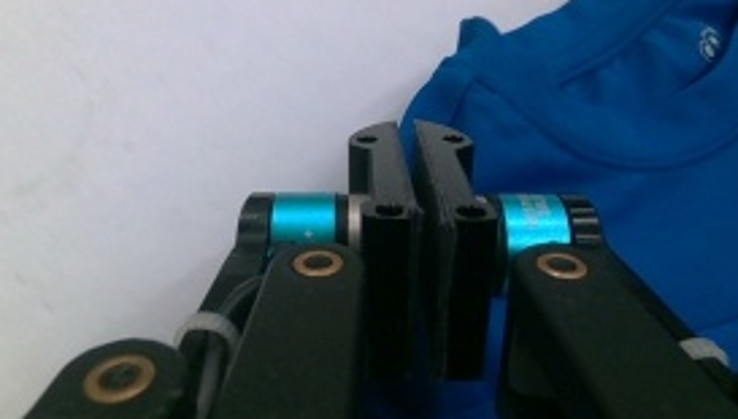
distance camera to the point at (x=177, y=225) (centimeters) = 14.3
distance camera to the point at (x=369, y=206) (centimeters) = 8.8
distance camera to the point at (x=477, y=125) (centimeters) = 14.7
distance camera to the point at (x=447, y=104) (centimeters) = 14.9
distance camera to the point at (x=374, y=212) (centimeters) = 8.7
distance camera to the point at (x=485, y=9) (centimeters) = 18.1
